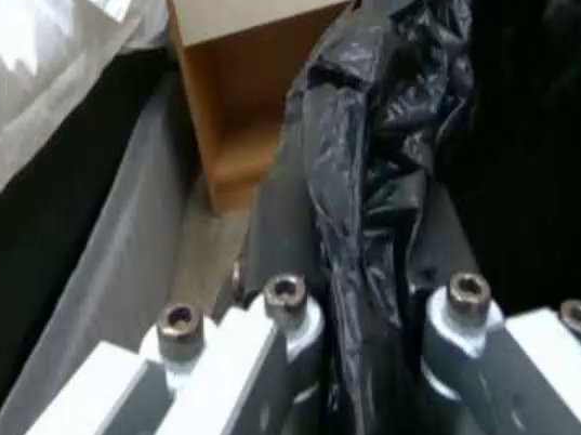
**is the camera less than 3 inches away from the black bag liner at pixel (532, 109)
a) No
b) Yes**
a

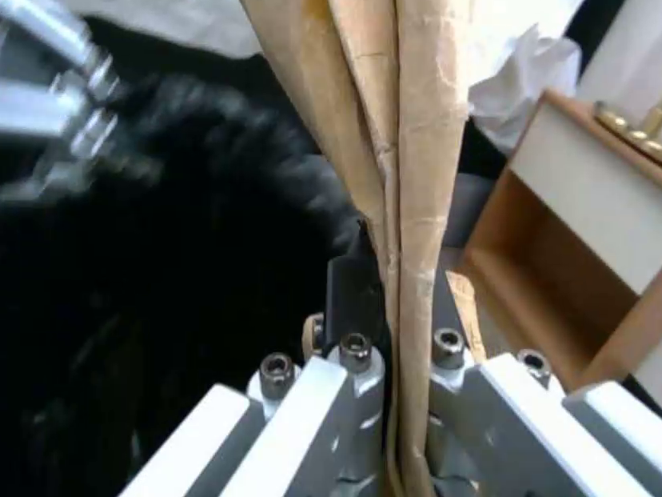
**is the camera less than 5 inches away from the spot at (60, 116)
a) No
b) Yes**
a

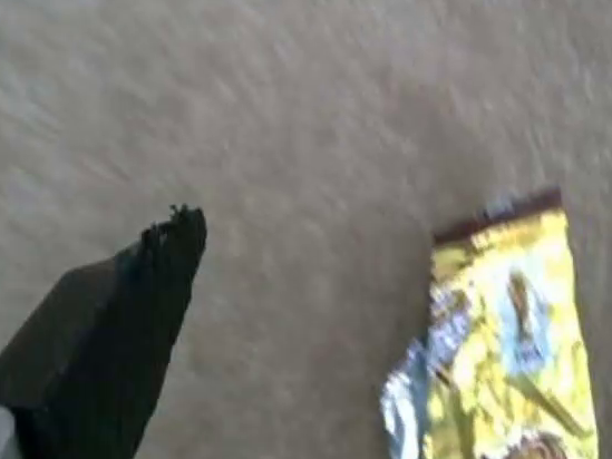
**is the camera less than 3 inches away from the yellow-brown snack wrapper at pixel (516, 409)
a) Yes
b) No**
b

